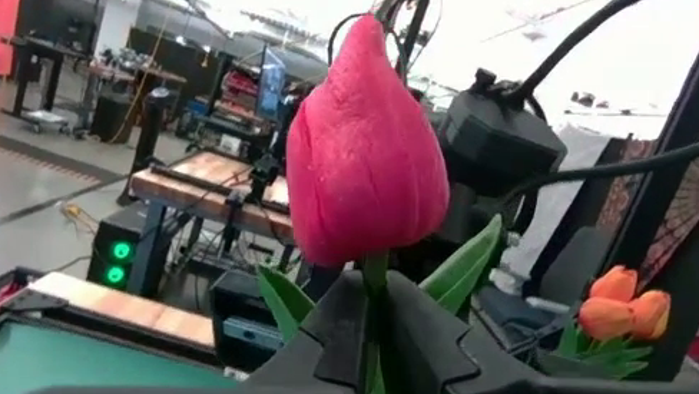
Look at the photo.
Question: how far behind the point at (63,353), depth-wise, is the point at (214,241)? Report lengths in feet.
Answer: 7.8

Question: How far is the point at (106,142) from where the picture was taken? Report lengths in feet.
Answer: 17.4

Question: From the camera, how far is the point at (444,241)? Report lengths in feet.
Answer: 0.6

